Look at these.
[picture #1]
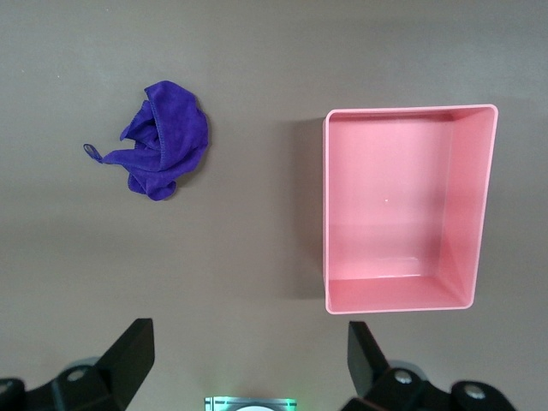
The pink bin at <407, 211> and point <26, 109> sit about 68.1cm from each other.
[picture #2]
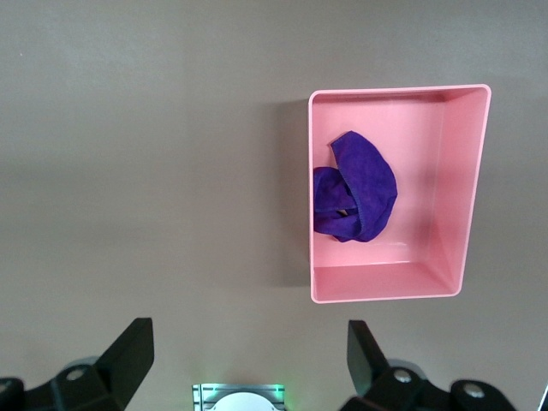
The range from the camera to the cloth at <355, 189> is 52.0cm.
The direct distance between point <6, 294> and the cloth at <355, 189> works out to 67.4cm.
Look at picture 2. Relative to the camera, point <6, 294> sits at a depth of 62.4cm.
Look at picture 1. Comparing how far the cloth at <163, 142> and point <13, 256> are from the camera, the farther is point <13, 256>.
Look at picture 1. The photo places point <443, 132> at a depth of 56.3cm.
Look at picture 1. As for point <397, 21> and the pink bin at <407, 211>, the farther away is the pink bin at <407, 211>.
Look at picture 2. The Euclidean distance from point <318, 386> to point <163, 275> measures 41.0cm.
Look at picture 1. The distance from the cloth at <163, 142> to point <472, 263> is 52.7cm.
